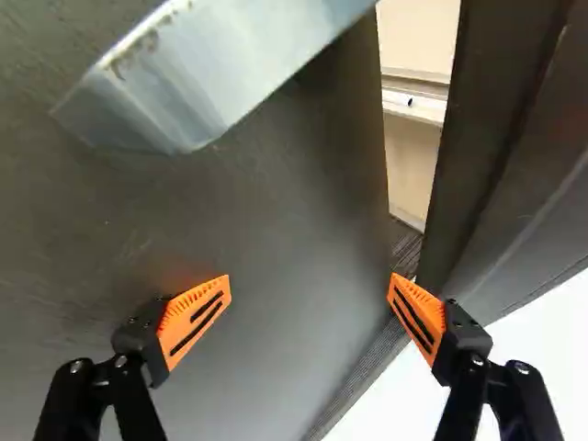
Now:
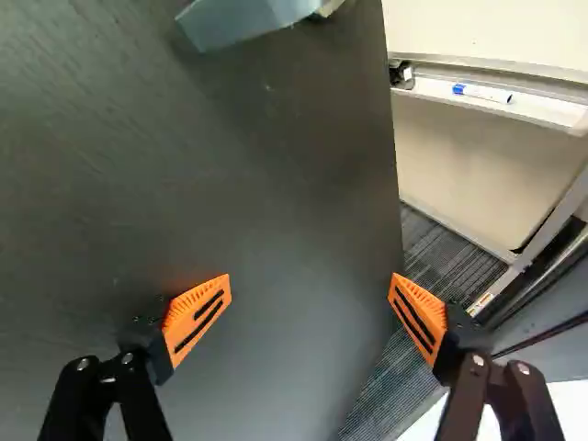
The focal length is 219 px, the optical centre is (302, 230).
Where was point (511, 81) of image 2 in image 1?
[411, 86]
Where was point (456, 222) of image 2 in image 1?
[401, 210]
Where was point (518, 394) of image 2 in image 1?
on the gripper
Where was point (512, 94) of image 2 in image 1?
[411, 97]
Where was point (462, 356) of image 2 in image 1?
on the gripper
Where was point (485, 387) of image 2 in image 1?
on the gripper
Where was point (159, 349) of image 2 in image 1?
on the gripper
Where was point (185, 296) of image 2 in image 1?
moved
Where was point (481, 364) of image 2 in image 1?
on the gripper
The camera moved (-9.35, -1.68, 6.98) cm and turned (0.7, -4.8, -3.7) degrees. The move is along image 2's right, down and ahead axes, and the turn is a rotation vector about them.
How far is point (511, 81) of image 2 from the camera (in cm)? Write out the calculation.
Same point in image 1: (411, 86)
Lens distortion: too large to triangulate
Depth ≈ 43.1 cm
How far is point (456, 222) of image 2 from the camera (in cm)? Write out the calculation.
Same point in image 1: (401, 210)
Lens distortion: small
With the camera's turn undone = (401, 210) rotated by (-0.7, 4.8, 3.7) degrees = (425, 219)
Shift in x = 425 - 456 = -31 px
Pixels from centre = 425 - 302 = 123 px
Depth = (focal length · move right - pixels from centre · move ahead) / shift = (219 · (-9.35) - 123 · 6.98) / (-31) = (-2047.65 - 858.54) / (-31) = -2906.19 / (-31) = 93.7 cm
